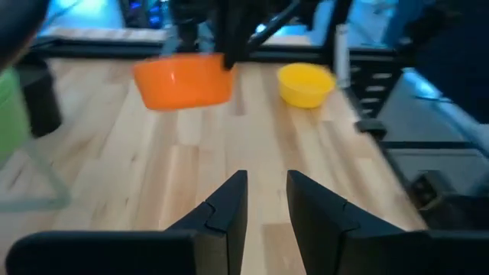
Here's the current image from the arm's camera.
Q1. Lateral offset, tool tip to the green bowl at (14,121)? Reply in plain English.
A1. The TCP must translate sideways to align with the green bowl, by 205 mm left.

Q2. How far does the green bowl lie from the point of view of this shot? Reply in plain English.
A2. The green bowl appears at a camera distance of 205 mm.

